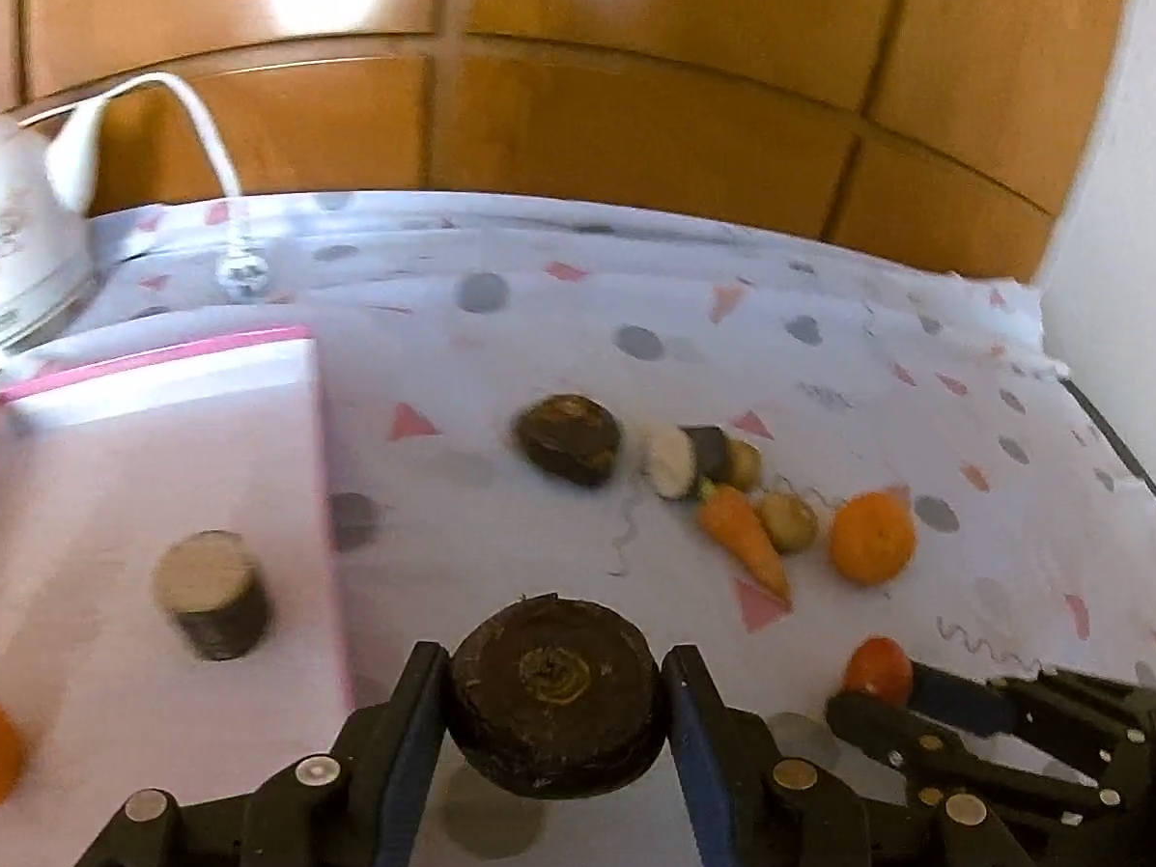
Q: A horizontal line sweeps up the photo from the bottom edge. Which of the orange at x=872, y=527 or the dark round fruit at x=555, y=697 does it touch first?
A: the dark round fruit
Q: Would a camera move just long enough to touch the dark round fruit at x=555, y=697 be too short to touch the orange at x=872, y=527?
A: yes
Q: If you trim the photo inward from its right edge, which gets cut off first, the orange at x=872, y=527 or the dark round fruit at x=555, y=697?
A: the orange
